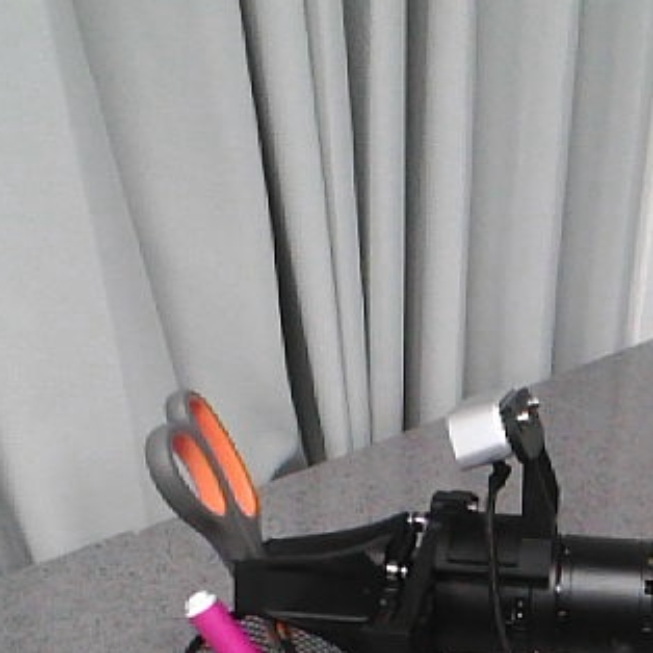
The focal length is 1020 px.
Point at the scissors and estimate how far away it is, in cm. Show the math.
Location: (194, 460)
Edge pixels: (164, 404), (241, 558)
Size in pixels = sqrt((241 - 164)^2 + (558 - 404)^2) = 172 px
Real size: about 7.1 cm
Depth = focal length * real size / size in pixels = 1020 * 7.1 / 172 = 42.1 cm
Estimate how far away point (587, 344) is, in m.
1.017
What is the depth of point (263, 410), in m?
0.794
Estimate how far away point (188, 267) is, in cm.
70.3
